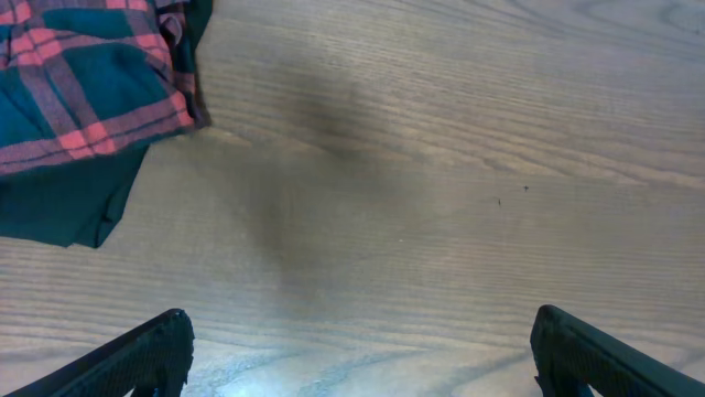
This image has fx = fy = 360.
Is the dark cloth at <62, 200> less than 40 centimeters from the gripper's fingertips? yep
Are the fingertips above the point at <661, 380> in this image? yep
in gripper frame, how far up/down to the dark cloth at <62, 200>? 5.3 centimeters down
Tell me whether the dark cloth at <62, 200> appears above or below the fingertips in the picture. above
